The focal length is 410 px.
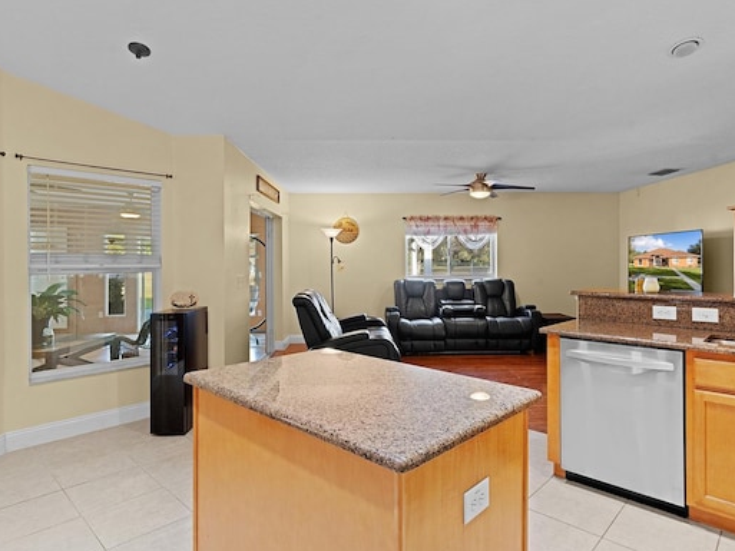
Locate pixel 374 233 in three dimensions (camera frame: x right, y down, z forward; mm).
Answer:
(128, -676, 6699)

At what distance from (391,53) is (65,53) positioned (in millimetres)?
1882

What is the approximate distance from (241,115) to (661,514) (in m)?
3.65

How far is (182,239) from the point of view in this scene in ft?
11.9

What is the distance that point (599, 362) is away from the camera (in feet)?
7.07

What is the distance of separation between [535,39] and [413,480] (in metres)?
2.29

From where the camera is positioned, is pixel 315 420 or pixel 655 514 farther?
pixel 655 514

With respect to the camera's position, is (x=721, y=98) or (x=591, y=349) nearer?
(x=591, y=349)

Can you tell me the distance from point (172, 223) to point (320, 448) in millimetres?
3183

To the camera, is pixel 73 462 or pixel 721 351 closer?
pixel 721 351

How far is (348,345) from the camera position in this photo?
371 centimetres

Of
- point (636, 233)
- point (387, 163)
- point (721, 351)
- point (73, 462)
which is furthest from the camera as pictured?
point (636, 233)

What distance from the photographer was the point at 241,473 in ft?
3.97

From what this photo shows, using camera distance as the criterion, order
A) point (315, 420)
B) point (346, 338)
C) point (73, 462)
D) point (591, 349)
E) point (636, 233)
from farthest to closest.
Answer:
point (636, 233) > point (346, 338) > point (73, 462) > point (591, 349) > point (315, 420)

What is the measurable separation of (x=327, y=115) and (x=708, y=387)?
2942 millimetres

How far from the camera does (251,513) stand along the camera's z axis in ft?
3.85

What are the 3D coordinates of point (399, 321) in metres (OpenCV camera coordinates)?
(0.43, 0.61, 5.50)

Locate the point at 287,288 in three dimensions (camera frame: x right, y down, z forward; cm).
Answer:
(-123, 20, 649)

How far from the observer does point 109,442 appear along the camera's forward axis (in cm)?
299

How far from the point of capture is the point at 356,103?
9.95 feet

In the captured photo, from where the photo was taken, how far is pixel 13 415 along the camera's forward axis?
9.50 ft

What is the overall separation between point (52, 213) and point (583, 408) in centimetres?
373

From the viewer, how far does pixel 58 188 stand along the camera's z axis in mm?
3074
